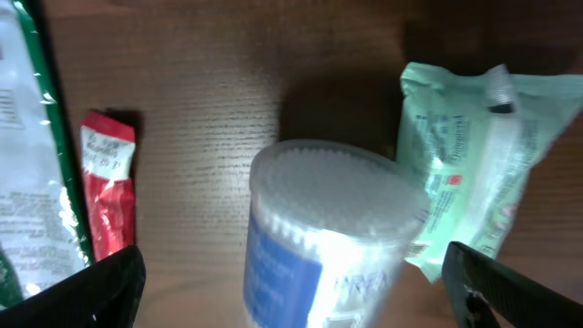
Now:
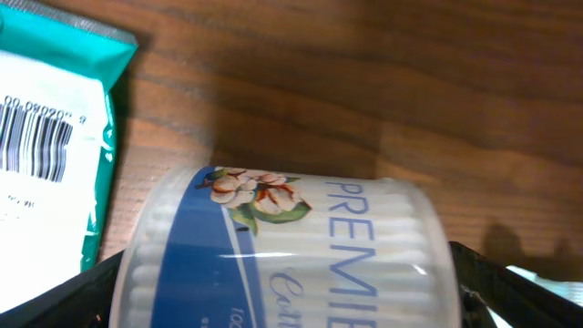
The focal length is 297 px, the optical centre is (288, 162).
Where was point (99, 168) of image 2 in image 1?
[28, 40]
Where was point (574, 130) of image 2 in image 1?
out of view
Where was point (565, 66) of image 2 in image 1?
out of view
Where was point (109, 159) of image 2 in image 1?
[34, 31]
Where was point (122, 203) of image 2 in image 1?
[68, 75]
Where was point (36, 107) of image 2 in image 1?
out of view
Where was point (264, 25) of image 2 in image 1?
out of view
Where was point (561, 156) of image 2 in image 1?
out of view
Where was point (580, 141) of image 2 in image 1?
out of view
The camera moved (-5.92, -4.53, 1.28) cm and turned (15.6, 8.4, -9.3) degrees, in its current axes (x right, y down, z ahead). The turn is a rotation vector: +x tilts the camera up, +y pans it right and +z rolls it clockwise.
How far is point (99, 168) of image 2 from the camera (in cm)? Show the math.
Same point in image 1: (28, 40)
Lens distortion: small
Without the rotation = (28, 40) rotated by (-15.6, -8.4, 9.3) degrees = (-10, 72)
Parallax in x = -10 - 99 = -109 px
Pixels from centre = -10 - 288 = -298 px
Depth = (focal length × move right - pixels from centre × move ahead) / parallax = (297 × (-5.92) - (-298) × 1.28) / (-109) = (-1758.24 - (-381.44)) / (-109) = -1376.8 / (-109) = 12.6 cm
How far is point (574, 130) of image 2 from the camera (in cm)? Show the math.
Same point in image 1: out of view, so can't triangulate
Depth ≈ 14.3 cm
